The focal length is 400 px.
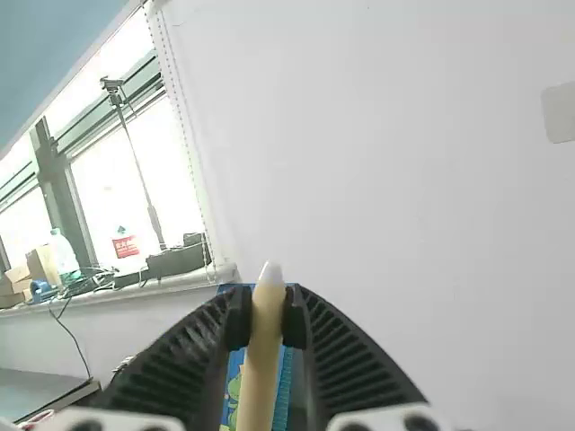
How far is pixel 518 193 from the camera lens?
1.492 feet

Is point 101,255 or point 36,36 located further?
point 101,255

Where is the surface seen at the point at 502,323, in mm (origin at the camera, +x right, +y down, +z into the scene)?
(247, 129, 489)

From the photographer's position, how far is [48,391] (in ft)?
4.138

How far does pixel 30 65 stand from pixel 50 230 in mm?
598

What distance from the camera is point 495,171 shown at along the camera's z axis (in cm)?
46.6

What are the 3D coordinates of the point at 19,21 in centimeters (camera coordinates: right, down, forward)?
(-80.9, -56.6, 117.0)

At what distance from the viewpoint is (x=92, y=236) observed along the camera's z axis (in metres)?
1.405

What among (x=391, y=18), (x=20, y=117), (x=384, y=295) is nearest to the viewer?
(x=391, y=18)

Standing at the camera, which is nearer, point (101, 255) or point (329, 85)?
point (329, 85)

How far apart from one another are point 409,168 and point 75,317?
115.5 centimetres

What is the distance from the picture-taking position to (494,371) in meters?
0.504

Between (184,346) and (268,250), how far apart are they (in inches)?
24.15

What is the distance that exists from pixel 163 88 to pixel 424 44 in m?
0.721

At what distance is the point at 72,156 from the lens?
1405 mm

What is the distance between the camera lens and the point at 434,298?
53.6 cm

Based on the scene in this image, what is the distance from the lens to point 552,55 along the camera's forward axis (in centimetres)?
41.7
